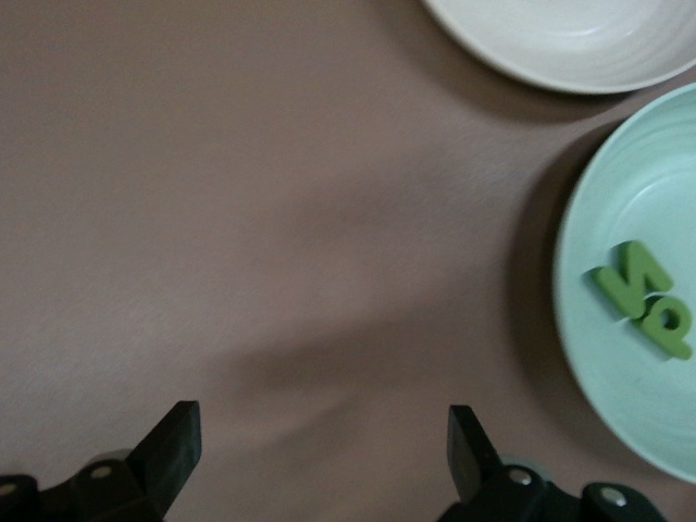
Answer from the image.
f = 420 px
Operator: Need depth of the surface at [470, 218] from the camera. Report lengths in millimetres. Digits only.
Robot: 215
Operator: the depth at the surface at [583, 154]? Report lengths in millimetres. Digits only.
Robot: 222
Operator: For the log: distance between the surface at [494, 410] and the surface at [423, 196]? Report lengths in millimetres. Digits only.
Robot: 115
Operator: Determine the distance from the surface at [583, 154] to the surface at [470, 218]. Report lengths in millimetres. Digits only.
Robot: 72
Operator: How far is the surface at [494, 410] from where the picture was taken? Report lengths in millimetres. Digits only.
Robot: 215
Operator: please estimate depth for the surface at [423, 196]
Report lengths in millimetres. Digits only.
Robot: 212
